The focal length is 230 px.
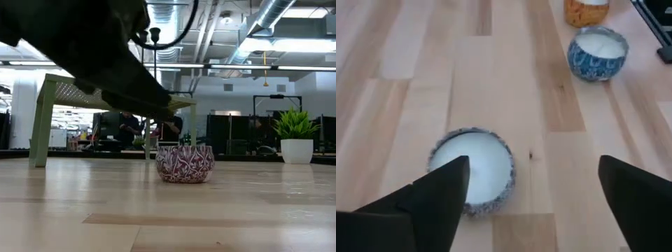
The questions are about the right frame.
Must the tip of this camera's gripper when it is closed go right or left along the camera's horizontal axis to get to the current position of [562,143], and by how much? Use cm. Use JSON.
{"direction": "right", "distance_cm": 3.7}

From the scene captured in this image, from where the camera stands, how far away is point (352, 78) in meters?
0.242

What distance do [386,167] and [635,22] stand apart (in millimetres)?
362

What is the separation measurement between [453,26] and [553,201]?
25.1 centimetres

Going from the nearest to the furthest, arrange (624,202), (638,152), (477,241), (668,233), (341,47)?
(668,233) → (624,202) → (477,241) → (638,152) → (341,47)

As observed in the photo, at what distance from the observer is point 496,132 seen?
206 millimetres

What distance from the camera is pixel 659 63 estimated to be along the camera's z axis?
0.873 feet

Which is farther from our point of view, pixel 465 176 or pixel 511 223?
pixel 511 223

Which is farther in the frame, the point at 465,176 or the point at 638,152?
the point at 638,152

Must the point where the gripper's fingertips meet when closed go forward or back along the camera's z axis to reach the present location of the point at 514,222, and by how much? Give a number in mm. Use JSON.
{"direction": "forward", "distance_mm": 56}

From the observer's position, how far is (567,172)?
0.185 metres

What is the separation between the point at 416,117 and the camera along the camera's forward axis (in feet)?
0.704

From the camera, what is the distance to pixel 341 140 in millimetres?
199

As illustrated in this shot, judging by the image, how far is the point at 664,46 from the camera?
0.287 meters

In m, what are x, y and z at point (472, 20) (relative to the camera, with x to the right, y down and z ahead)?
(-0.042, -0.142, 0.309)

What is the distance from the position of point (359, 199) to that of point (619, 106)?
0.243 metres

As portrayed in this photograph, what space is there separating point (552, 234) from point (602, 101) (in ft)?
0.466

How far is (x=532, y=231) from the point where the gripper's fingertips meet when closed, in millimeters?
77

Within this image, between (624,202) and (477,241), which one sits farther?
(477,241)

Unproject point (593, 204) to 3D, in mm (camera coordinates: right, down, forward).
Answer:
(69, 61, 171)

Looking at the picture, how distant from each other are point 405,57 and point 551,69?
0.543 feet

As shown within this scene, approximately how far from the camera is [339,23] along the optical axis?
0.298 m

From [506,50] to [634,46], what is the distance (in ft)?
0.545

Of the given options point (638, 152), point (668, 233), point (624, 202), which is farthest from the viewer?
point (638, 152)

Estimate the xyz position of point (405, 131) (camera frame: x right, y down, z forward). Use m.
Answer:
(-0.087, 0.005, 0.205)

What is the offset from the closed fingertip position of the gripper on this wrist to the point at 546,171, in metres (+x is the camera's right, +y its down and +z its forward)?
(0.020, 0.018, 0.077)

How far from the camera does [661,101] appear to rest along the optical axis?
231mm
